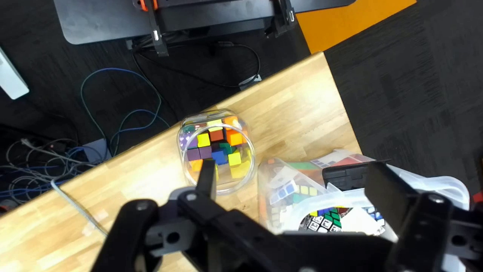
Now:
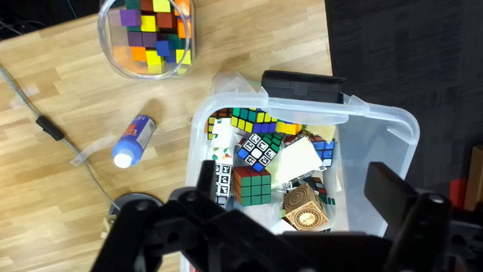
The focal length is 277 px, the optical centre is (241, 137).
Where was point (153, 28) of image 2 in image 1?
[208, 143]
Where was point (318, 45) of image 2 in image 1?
[340, 120]
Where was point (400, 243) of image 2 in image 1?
on the gripper
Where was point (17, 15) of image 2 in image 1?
[45, 137]
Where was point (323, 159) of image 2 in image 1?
[377, 220]
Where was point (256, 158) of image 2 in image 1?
hidden
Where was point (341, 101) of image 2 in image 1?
hidden
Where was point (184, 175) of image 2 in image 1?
hidden
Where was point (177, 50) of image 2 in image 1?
[229, 155]
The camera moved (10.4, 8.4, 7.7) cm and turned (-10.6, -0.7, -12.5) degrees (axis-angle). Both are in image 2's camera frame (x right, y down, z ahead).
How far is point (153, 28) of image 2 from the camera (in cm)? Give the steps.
Match in image 1: (208, 143)
Lens distortion: small
With the camera's turn undone = (208, 143) rotated by (10.6, 0.7, 12.5) degrees = (216, 85)
Parallax in x = 216 - 153 = 63 px
Pixels from centre = 216 - 241 = -25 px
Depth = (focal length * move right - pixels from centre * move ahead) / parallax = (277 * 10.4 - (-25) * 7.7) / 63 = (2880.8 - (-192.5)) / 63 = 3073.3 / 63 = 48.8 cm
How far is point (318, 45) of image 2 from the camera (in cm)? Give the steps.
Match in image 1: (340, 120)
Lens distortion: small
With the camera's turn undone = (340, 120) rotated by (10.6, 0.7, 12.5) degrees = (353, 91)
Parallax in y = 91 - 45 = 46 px
Pixels from centre = 91 - 137 = -46 px
Depth = (focal length * move down - pixels from centre * move ahead) / parallax = (277 * 8.4 - (-46) * 7.7) / 46 = (2326.8 - (-354.2)) / 46 = 2681 / 46 = 58.3 cm
